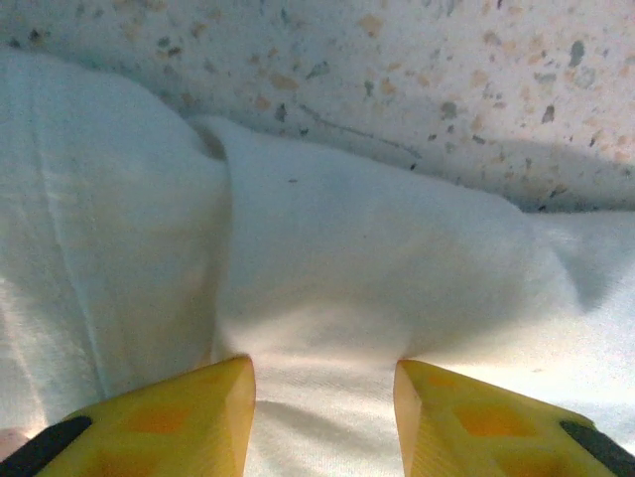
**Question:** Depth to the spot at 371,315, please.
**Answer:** About 8.7 centimetres.

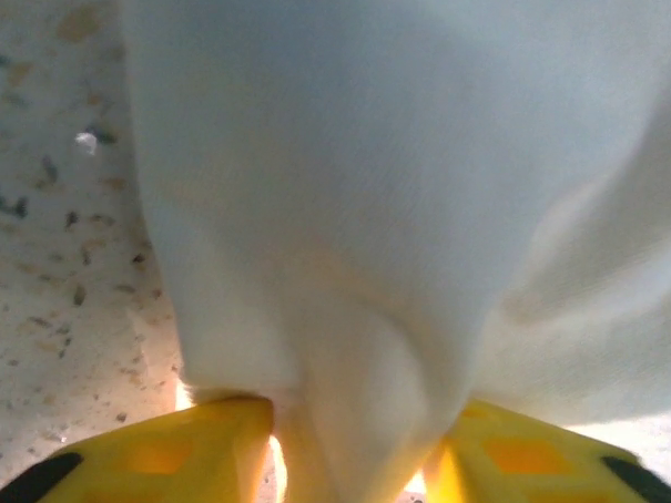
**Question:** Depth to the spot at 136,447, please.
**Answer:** About 6.8 centimetres.

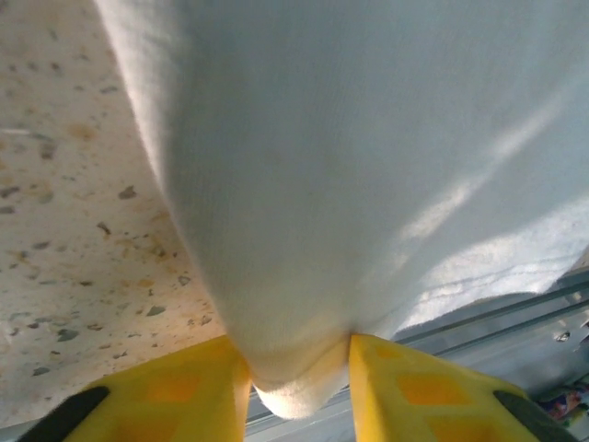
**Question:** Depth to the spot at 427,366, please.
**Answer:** About 7.1 centimetres.

